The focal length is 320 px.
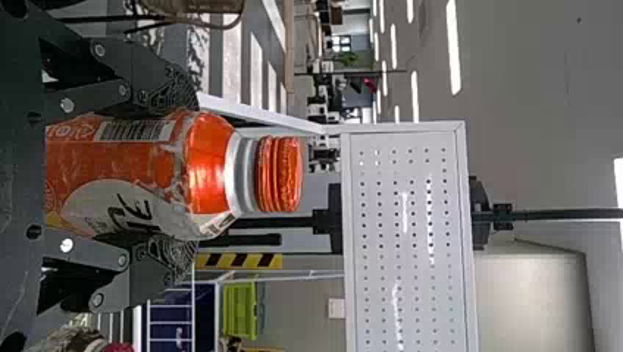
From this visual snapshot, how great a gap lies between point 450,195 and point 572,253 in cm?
212.4

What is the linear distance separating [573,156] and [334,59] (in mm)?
7807

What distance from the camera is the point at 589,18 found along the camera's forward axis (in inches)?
74.95

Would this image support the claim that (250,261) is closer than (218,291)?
No

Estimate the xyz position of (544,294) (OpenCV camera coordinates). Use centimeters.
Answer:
(143.4, 73.7, 194.0)

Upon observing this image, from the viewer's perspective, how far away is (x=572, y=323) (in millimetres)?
1905

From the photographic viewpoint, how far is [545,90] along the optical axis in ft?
7.543

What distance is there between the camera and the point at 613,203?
5.715ft

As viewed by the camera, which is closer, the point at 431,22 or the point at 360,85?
the point at 431,22

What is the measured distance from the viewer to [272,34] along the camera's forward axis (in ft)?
18.894

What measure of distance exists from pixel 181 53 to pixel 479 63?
2.961 m

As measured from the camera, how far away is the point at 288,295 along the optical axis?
2.134 meters

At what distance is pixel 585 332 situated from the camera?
1892 mm

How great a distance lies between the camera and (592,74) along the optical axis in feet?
6.157

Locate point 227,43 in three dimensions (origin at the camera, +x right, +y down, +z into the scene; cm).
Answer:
(-92.7, -144.4, 347.3)

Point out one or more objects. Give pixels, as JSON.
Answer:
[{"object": "cap", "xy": [278, 175]}]

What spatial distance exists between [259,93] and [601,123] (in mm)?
3832

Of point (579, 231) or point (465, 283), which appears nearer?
point (465, 283)
